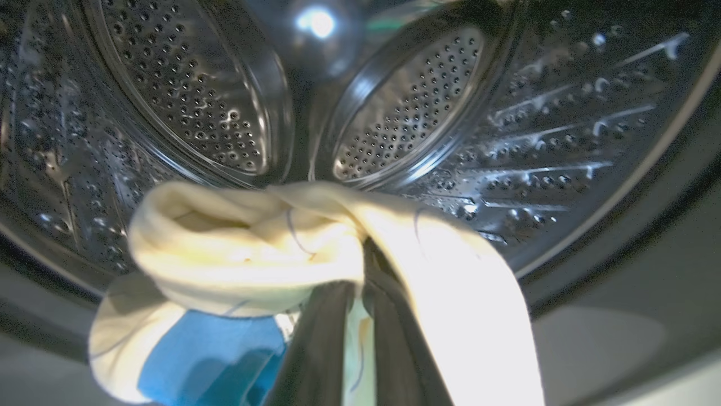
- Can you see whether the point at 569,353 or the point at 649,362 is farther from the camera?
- the point at 569,353
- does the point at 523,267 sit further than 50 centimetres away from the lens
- no
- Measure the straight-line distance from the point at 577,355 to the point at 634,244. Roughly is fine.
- 7 centimetres
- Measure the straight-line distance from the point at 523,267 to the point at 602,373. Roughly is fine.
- 7 centimetres
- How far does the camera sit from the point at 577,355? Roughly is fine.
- 14 centimetres
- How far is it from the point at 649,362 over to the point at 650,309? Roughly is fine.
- 2 centimetres
